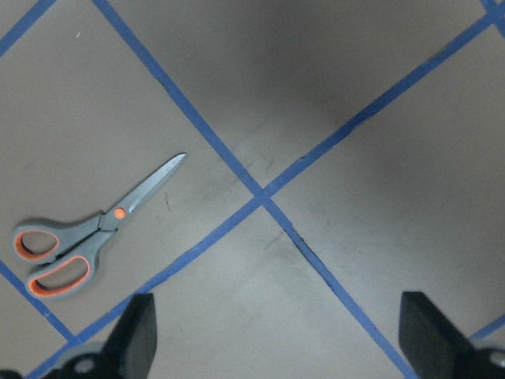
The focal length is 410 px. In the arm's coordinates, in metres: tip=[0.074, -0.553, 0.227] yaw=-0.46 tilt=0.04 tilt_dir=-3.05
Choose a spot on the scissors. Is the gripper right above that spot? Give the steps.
Scissors: at (65, 249)
Where the gripper would land: (274, 187)
Offset right in the picture ≈ -0.198 m
Offset up in the picture ≈ -0.058 m
Picture right, in the arm's axes = (cos(yaw), sin(yaw)) = (cos(-0.46), sin(-0.46)) = (0.896, -0.444)
Picture up, in the arm's axes = (-sin(yaw), cos(yaw)) = (0.444, 0.896)
Move = offset right * picture right + offset up * picture up = -0.198 * (0.896, -0.444) + (-0.058) * (0.444, 0.896) = (-0.203, 0.036) m
New position = tip + move = (0.074, -0.553) + (-0.203, 0.036) = (-0.129, -0.517) m
Distance to move = sqrt((-0.203)^2 + 0.036^2) = 0.206 m
Lined up (within 0.02 m)? 0.206 >= 0.02, so no
